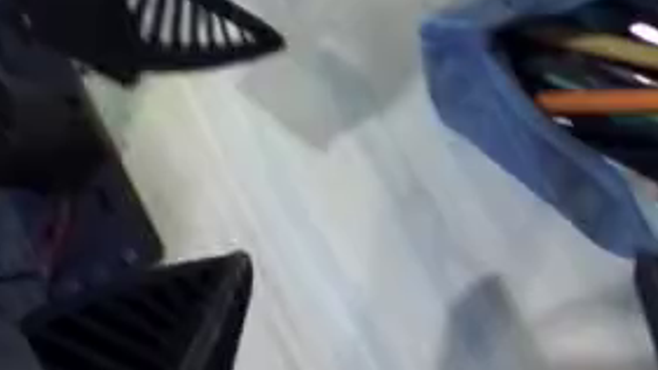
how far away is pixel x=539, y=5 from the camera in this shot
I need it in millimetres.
I'd estimate 335 mm.
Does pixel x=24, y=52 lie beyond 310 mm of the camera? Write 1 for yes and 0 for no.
1
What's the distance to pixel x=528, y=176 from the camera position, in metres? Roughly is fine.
Looks like 0.36 m.
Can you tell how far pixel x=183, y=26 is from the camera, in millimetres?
324 mm.
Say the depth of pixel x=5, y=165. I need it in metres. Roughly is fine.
Its depth is about 0.47 m.
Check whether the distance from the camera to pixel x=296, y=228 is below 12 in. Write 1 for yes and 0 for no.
0
